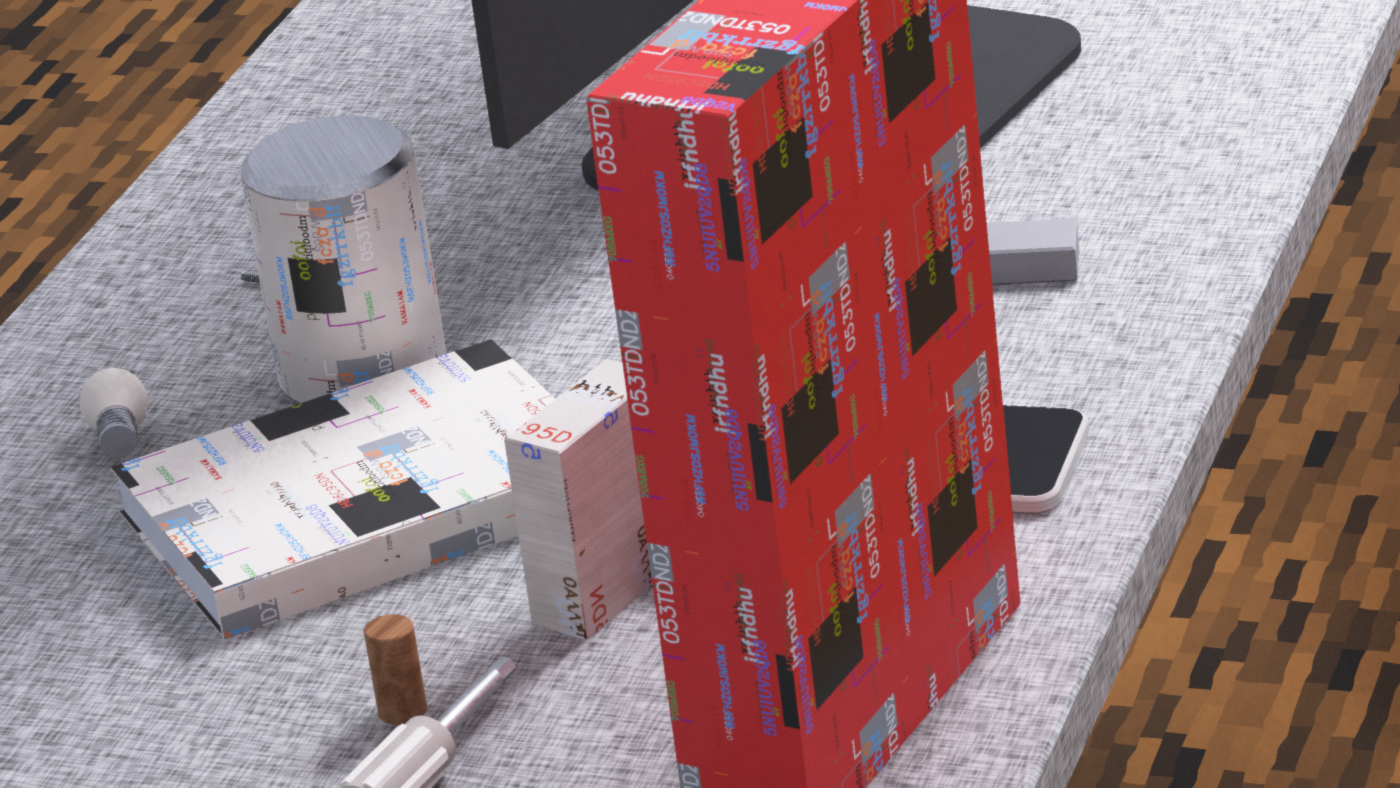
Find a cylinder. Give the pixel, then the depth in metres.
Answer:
(395,668), 1.690 metres

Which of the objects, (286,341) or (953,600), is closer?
(953,600)

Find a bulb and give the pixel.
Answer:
[114,409]

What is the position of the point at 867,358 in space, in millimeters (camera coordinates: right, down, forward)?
(59, -13, 1577)

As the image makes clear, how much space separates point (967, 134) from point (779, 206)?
14.2cm

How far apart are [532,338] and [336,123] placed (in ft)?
0.429

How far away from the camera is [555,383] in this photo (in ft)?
6.305

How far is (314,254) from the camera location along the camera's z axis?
6.156 ft

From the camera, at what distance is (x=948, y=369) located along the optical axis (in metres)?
1.637

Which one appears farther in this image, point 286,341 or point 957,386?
point 286,341

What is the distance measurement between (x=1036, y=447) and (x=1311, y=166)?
278 millimetres

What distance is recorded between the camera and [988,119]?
2074 millimetres

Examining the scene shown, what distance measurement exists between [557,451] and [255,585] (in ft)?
0.490

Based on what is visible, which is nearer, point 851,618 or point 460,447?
point 851,618

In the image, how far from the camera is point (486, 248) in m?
2.039

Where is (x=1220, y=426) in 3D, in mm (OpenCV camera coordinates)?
(217, 14, 1868)

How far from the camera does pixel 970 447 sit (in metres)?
1.664

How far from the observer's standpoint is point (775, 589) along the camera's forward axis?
1549 millimetres

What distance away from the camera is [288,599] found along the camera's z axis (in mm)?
1776
